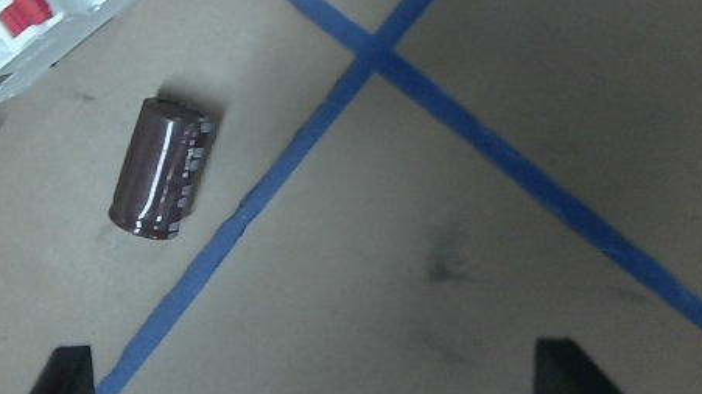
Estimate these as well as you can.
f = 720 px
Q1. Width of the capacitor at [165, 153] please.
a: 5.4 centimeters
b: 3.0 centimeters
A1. b

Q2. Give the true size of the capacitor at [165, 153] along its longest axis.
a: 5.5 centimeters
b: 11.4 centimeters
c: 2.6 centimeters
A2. a

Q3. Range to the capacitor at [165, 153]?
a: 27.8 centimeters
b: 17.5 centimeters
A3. a

